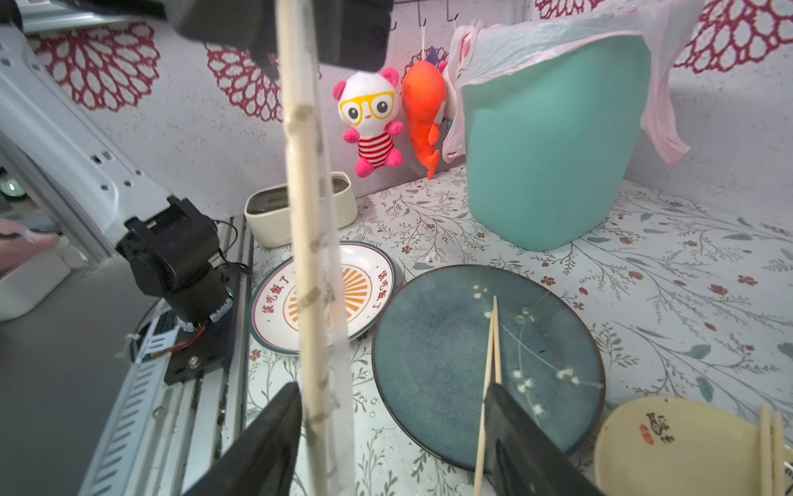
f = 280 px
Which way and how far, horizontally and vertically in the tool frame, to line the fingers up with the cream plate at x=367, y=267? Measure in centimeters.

4.2 centimetres left; 13.3 centimetres down

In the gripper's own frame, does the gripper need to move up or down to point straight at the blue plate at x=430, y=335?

down

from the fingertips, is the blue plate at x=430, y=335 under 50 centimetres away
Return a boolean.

true

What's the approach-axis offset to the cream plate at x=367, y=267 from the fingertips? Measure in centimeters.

approximately 30.2 centimetres

